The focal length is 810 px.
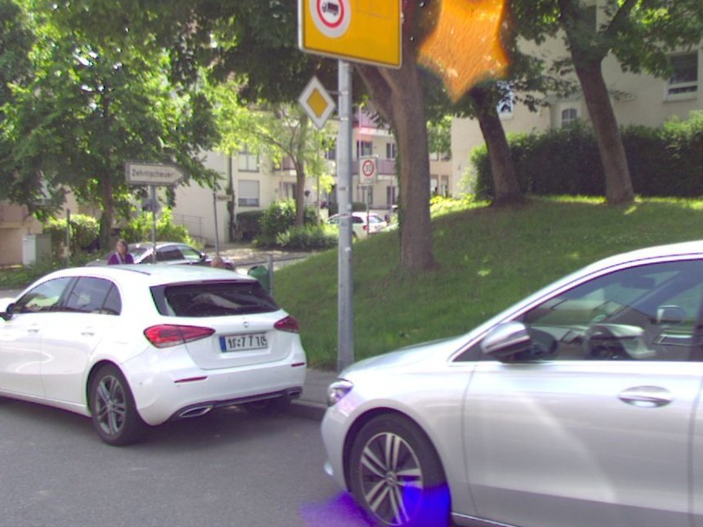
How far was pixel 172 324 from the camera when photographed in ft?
20.6

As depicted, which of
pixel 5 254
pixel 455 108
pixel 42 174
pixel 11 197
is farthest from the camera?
pixel 5 254

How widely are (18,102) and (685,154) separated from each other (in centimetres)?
2618

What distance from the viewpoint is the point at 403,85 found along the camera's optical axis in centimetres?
1312

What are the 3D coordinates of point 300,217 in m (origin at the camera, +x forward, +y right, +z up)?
(39.10, -2.48, 2.16)

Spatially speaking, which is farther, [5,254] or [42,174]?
[5,254]

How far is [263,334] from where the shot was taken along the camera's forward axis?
22.1 feet

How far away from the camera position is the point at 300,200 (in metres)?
39.0

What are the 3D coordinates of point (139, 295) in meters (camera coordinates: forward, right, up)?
(6.57, -1.72, -0.25)

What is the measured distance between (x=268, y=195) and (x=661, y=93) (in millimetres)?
25900

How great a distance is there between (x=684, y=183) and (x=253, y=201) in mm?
28827

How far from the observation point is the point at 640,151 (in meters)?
19.8

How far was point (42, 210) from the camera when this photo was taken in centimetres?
3623

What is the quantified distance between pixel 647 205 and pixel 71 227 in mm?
29197

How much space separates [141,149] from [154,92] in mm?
3786

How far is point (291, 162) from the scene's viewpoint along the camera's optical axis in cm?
4432

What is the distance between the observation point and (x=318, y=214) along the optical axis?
3860cm

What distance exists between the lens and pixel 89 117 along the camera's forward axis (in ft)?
114

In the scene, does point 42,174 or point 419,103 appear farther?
point 42,174

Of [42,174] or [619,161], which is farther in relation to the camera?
[42,174]

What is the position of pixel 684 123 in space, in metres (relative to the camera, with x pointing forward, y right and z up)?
(22.47, 9.18, 3.75)

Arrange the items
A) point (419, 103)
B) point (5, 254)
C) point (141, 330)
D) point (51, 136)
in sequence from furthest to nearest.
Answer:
1. point (5, 254)
2. point (51, 136)
3. point (419, 103)
4. point (141, 330)

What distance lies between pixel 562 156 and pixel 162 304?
16761mm
